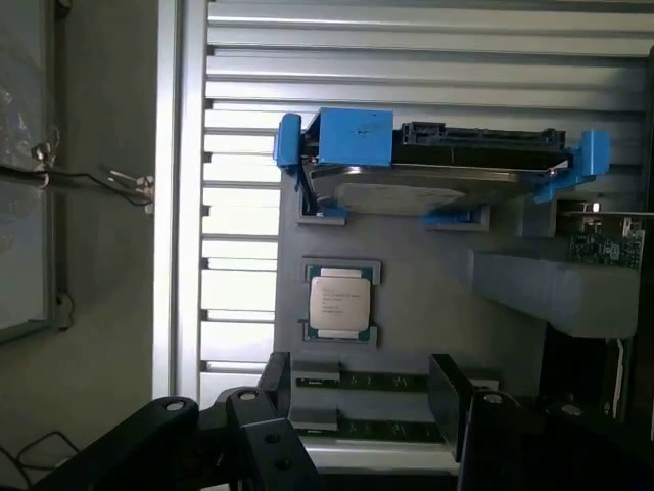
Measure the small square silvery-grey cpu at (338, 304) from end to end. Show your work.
True size ≈ 4.2 cm
Edges: (309, 303), (369, 306)
Apparent size = √((369 − 309)² + (306 − 303)²) = 60 px
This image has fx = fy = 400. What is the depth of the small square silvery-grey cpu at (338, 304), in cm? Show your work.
Depth = focal length × true size ÷ apparent size = 400 × 4.2 ÷ 60 = 28.0 cm
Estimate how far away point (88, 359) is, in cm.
114.0
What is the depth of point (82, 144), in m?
1.09
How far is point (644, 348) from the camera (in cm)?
28.6
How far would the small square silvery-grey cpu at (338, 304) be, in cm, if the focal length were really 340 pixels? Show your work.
Depth = focal length × true size ÷ apparent size = 340 × 4.2 ÷ 60 = 23.8 cm
